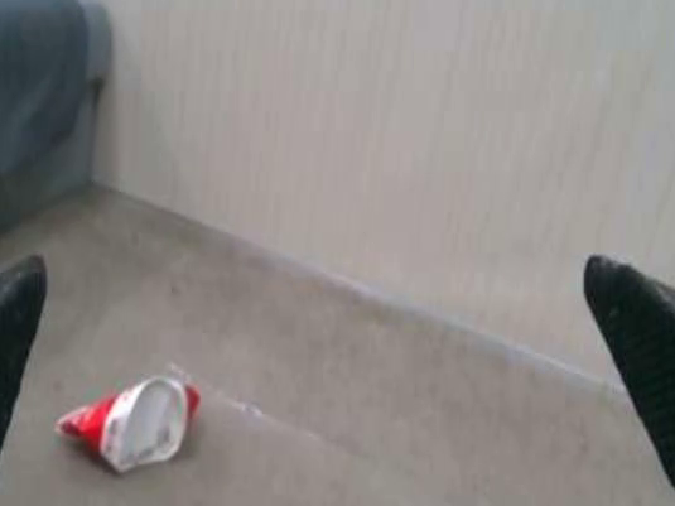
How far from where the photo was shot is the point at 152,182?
1.24 meters

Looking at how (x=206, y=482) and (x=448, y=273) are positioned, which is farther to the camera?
(x=448, y=273)

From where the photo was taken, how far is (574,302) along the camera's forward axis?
1113mm

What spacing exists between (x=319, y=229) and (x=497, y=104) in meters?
0.36

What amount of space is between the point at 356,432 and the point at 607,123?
0.56 m

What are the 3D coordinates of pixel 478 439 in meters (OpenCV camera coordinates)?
(0.192, 0.195, 0.882)

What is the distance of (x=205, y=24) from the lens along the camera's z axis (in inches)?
44.67

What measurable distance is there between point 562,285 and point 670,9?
0.36 metres

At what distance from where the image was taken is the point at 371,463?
77.4 centimetres

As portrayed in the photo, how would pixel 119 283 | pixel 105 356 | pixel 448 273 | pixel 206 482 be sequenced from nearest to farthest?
pixel 206 482 < pixel 105 356 < pixel 119 283 < pixel 448 273

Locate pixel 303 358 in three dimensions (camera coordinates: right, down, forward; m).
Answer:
(-0.054, 0.120, 0.929)

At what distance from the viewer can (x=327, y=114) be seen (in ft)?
3.70

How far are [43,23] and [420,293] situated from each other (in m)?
0.75

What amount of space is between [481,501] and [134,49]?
0.88 metres

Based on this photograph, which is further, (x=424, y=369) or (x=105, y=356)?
(x=424, y=369)

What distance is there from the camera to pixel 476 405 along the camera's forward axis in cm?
95.6

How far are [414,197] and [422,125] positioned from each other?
9.8 centimetres

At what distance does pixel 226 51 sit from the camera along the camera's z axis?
1.14m

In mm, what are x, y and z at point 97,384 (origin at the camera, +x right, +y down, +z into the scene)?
(-305, 125, 751)

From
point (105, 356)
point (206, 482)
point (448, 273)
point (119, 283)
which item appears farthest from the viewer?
point (448, 273)

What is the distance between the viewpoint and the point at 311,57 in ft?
3.63

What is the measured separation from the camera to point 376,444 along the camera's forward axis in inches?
31.91

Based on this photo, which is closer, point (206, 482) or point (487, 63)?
point (206, 482)
